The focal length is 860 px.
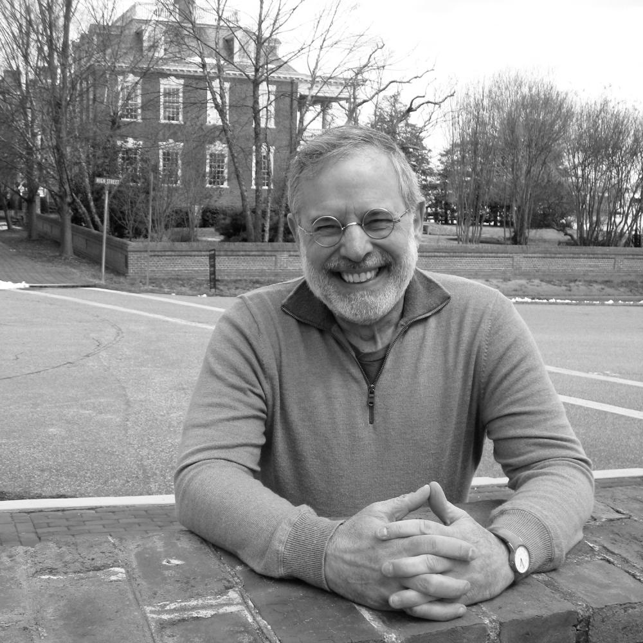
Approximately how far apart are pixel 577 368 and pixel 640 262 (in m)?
22.5

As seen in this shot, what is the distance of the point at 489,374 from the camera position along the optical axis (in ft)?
7.75

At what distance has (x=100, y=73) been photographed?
27938mm

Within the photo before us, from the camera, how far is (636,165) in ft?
114

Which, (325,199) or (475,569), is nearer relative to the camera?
(475,569)

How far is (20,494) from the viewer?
5.34 m

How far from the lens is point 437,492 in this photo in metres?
1.79

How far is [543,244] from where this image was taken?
39.9 meters

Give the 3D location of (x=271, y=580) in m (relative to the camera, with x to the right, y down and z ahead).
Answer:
(-0.10, 0.53, 1.75)

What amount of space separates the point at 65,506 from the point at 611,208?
33633mm

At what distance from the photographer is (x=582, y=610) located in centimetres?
160

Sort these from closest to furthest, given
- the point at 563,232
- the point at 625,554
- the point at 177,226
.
the point at 625,554
the point at 177,226
the point at 563,232

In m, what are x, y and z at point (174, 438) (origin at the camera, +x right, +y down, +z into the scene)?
(-1.16, 0.93, 6.81)

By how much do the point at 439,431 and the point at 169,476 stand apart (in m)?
3.84

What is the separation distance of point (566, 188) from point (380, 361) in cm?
3637

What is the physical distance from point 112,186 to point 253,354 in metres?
27.7

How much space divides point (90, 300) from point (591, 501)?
1796 centimetres

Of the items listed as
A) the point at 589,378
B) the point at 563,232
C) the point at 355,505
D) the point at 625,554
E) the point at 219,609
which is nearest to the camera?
the point at 219,609

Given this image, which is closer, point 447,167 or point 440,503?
point 440,503

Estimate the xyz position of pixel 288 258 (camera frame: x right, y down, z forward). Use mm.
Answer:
(-1075, -2056, 27938)

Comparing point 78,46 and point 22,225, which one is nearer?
point 78,46

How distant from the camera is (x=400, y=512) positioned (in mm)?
1767

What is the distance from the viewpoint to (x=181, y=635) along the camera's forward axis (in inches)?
56.7
